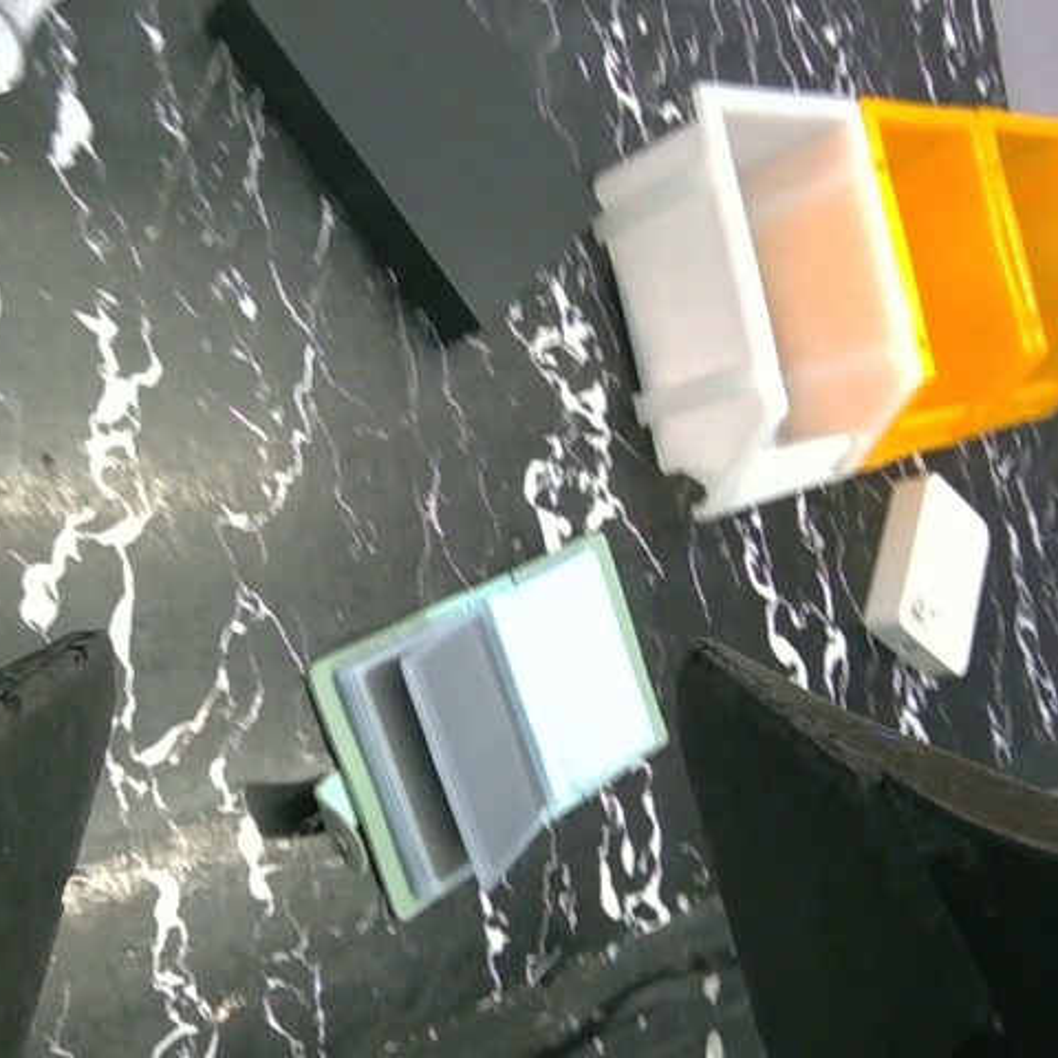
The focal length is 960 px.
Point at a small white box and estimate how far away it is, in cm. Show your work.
Position in the image: (933, 552)
Opposite edges: (910, 664), (947, 482)
Apparent span = √((947 - 910)² + (664 - 482)²) = 186 px
True span ≈ 11.2 cm
Distance = focal length · true span / apparent span = 960 · 11.2 / 186 = 57.8 cm
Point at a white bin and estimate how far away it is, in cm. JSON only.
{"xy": [743, 230], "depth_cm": 39.9}
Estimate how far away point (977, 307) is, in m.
0.537
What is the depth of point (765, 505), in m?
0.506
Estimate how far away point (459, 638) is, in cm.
37.1
